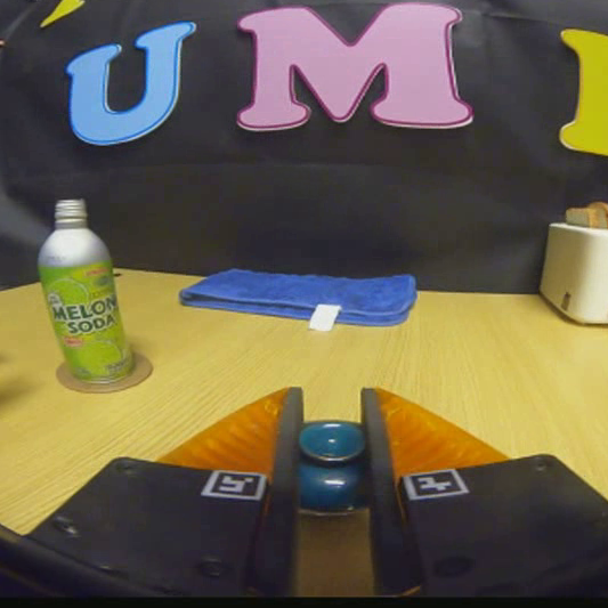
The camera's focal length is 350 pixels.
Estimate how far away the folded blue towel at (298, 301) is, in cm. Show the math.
Real size ≈ 34.4 cm
Edges: (179, 297), (413, 305)
Size in pixels = √((413 - 179)² + (305 - 297)²) = 234 px
Depth = focal length × real size / size in pixels = 350 × 34.4 / 234 = 51.5 cm
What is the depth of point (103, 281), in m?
0.23
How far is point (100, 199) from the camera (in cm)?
59.4
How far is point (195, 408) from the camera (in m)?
0.23
